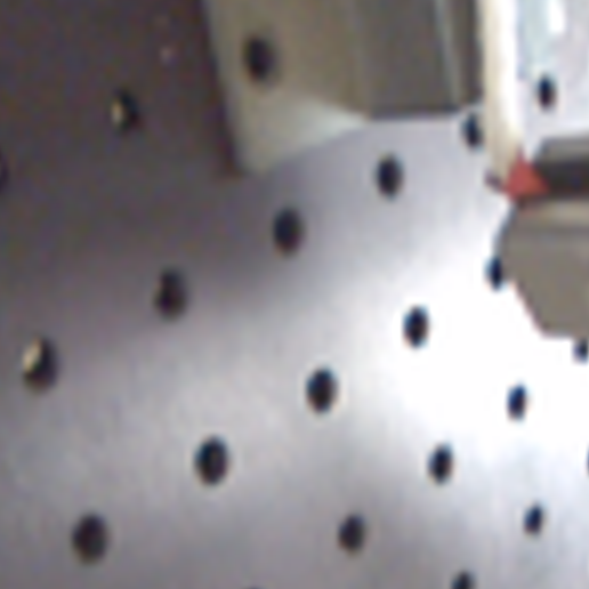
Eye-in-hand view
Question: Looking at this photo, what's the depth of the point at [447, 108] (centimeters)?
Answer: Roughly 14.2 cm.

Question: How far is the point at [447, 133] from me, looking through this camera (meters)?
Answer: Roughly 0.177 m.

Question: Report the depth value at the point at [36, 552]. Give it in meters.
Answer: Roughly 0.138 m.

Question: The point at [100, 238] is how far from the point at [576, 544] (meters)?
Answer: Roughly 0.140 m.

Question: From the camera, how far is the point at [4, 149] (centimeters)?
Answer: Roughly 13.0 cm.

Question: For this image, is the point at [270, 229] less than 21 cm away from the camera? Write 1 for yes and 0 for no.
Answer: 1

